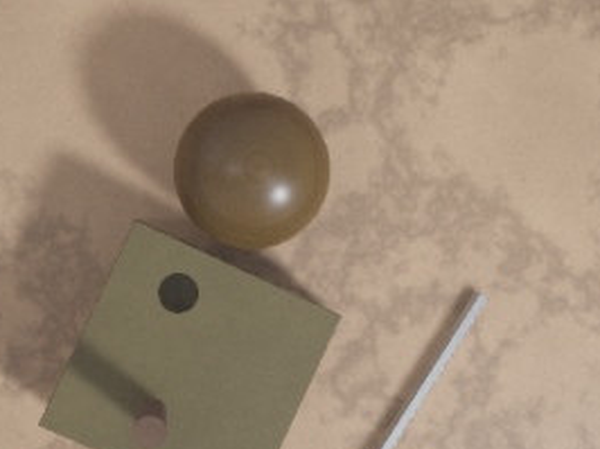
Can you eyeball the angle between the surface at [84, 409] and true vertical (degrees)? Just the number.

90

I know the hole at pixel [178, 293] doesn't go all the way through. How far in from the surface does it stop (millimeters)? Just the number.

14

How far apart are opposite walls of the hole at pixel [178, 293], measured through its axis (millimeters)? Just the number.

14

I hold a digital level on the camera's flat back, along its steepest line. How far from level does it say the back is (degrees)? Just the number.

8

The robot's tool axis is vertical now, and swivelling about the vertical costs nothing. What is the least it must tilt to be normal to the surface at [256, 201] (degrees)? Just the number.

25

